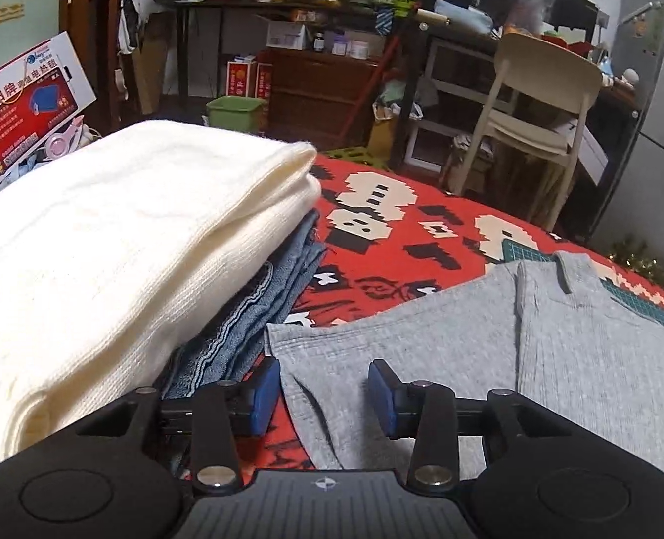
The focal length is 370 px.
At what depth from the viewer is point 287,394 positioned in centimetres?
15.7

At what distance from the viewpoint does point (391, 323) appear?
0.664ft

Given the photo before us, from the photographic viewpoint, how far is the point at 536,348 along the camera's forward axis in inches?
7.67

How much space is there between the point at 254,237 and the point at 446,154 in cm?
172.1

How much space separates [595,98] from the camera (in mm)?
792

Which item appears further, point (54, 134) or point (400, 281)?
point (54, 134)

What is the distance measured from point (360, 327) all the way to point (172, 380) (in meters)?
0.10

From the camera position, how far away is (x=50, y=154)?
0.89 m

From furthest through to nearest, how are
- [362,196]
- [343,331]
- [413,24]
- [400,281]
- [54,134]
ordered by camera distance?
[413,24]
[54,134]
[362,196]
[400,281]
[343,331]

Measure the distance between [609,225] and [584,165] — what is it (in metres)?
0.28

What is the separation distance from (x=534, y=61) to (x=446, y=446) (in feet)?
3.70

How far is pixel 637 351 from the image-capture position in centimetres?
20.0

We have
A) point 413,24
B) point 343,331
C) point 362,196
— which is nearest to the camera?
point 343,331

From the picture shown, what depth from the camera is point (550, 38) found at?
1.05 m

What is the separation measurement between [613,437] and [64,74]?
1541 millimetres

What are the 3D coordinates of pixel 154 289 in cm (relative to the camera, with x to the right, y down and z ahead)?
(-5.6, 0.6, 10.6)

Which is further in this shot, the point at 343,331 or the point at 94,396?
the point at 343,331

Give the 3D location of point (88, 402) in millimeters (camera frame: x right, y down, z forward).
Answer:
(-69, 37, 83)

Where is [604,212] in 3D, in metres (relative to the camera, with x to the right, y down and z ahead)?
(1.146, -0.255, 1.228)

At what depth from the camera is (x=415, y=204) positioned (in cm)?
33.3

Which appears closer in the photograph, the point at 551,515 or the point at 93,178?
the point at 551,515

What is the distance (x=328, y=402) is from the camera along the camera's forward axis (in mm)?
152

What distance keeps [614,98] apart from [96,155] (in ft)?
5.36
